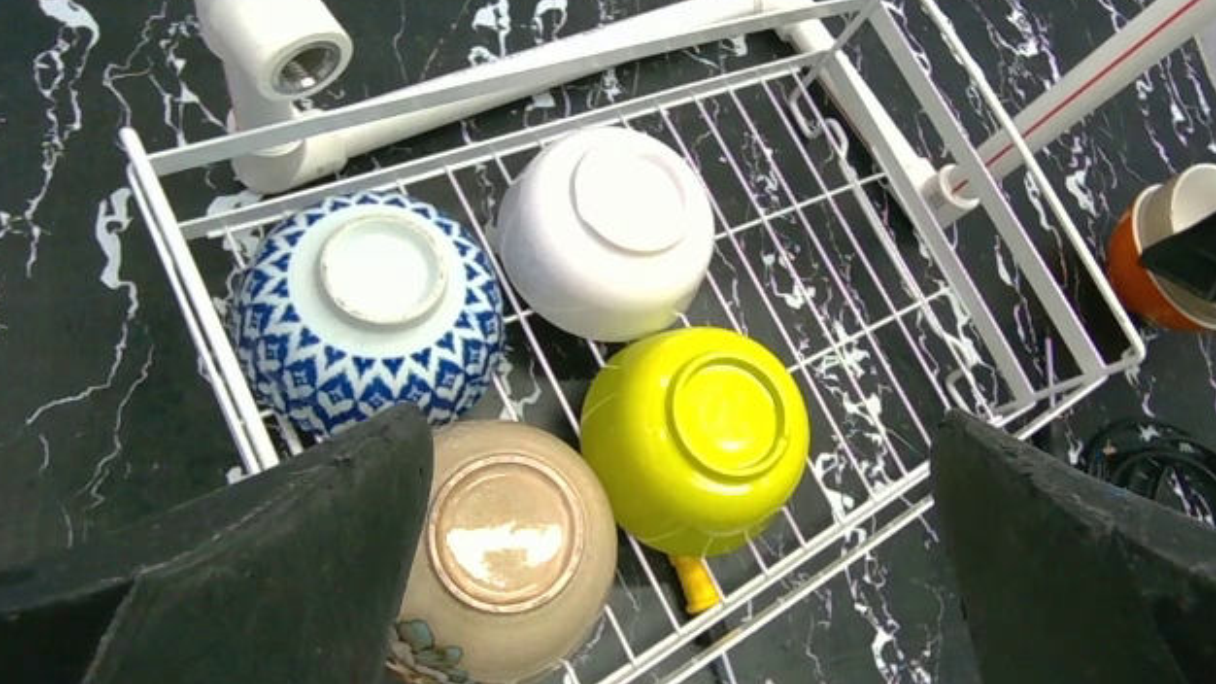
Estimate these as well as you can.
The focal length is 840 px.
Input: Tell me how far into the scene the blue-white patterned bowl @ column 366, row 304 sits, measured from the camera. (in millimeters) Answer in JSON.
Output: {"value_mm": 325}
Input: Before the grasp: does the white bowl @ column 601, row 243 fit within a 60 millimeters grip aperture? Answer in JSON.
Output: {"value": false}
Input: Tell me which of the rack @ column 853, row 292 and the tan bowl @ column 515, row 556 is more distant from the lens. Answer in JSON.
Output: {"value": "rack"}
